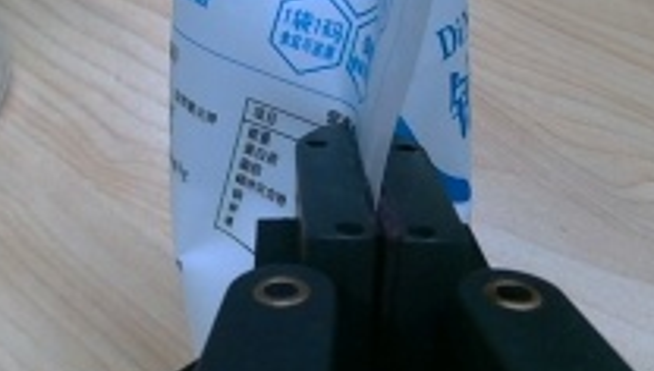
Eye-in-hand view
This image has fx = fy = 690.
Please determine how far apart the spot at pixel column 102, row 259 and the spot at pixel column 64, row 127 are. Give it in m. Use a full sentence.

A straight line from the spot at pixel column 102, row 259 to the spot at pixel column 64, row 127 would be 0.052 m long.

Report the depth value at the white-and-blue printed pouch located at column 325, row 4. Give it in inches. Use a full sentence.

The camera is separated from the white-and-blue printed pouch located at column 325, row 4 by 4.9 in.

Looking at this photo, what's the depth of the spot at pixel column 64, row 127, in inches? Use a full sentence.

The camera sees the spot at pixel column 64, row 127 at a depth of 9.3 in.

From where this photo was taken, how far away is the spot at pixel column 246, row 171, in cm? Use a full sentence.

The spot at pixel column 246, row 171 appears at a camera distance of 15.2 cm.

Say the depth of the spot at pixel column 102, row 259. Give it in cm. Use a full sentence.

From the viewpoint of this photo, the spot at pixel column 102, row 259 is 21.8 cm away.

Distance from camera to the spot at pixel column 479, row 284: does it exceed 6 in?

No.

